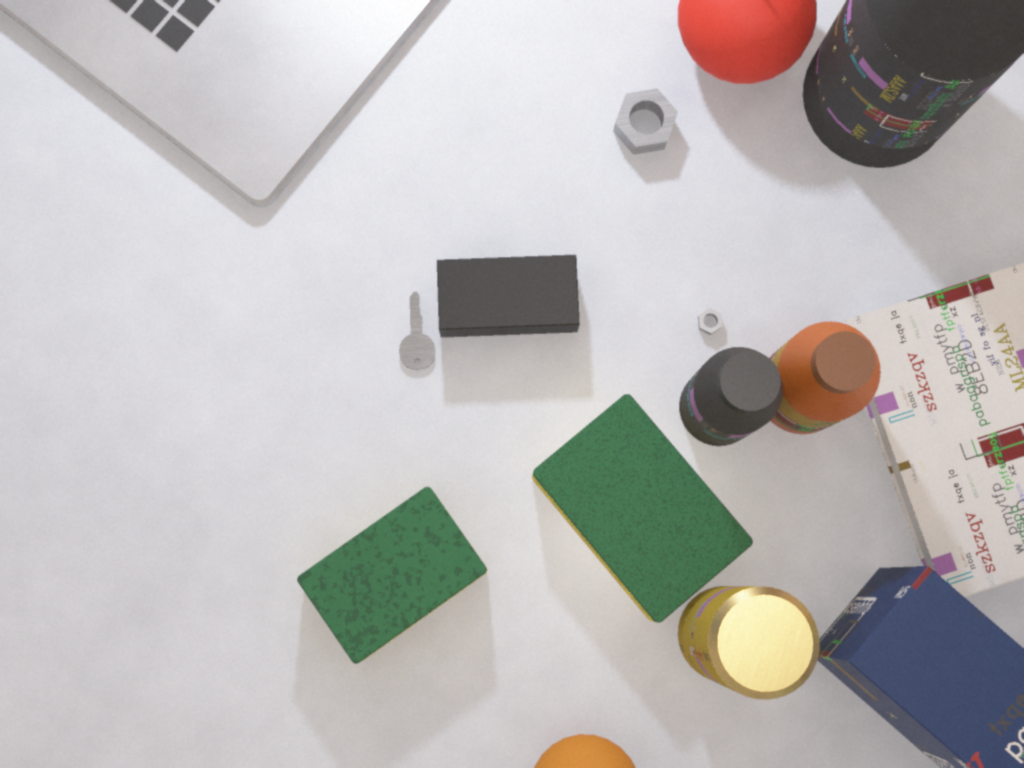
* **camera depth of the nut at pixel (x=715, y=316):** 86.3 cm
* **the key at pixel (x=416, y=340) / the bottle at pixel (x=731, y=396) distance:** 20.1 cm
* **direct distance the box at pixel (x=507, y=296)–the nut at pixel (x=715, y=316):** 12.2 cm
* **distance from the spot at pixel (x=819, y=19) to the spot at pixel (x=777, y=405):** 25.7 cm
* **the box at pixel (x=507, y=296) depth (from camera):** 84.0 cm
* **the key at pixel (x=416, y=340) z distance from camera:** 86.1 cm
